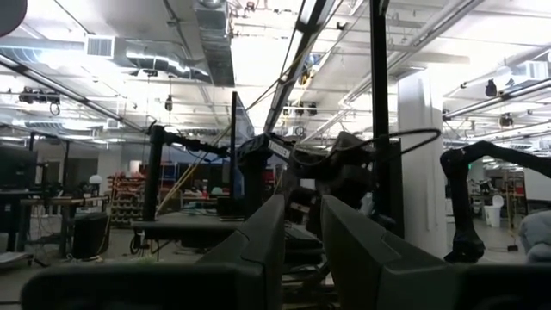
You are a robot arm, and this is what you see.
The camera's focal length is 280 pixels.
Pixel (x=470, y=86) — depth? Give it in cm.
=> 393.0
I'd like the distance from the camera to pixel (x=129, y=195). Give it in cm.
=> 400.9
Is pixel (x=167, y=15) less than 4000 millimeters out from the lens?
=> Yes.
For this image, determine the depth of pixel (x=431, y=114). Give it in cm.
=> 340.7
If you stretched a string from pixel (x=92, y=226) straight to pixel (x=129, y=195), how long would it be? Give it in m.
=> 0.716
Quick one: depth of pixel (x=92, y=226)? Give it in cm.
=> 337.2
